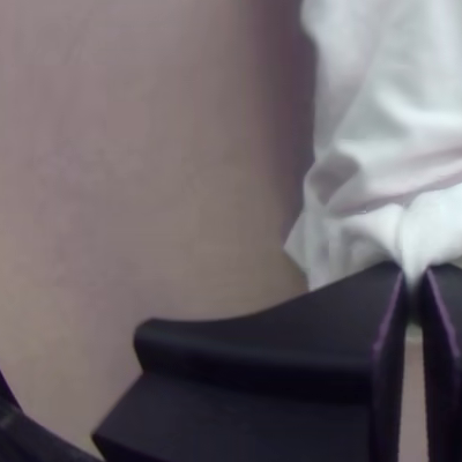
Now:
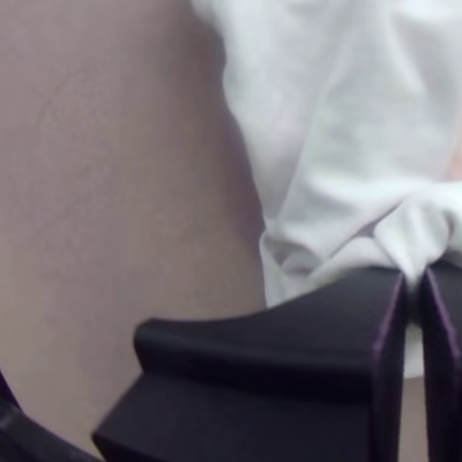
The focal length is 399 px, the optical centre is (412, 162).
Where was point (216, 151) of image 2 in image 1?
[274, 82]
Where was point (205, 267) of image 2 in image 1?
[243, 202]
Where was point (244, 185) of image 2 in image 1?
[296, 118]
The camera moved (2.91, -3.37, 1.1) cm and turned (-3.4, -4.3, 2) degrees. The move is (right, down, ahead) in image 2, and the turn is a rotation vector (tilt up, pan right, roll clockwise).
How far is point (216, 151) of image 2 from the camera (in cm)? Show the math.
Same point in image 1: (274, 82)
Lens distortion: too large to triangulate
Depth by eye: about 13.5 cm
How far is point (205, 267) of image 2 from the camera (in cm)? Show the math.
Same point in image 1: (243, 202)
Lens distortion: too large to triangulate
Depth by eye: about 14.4 cm
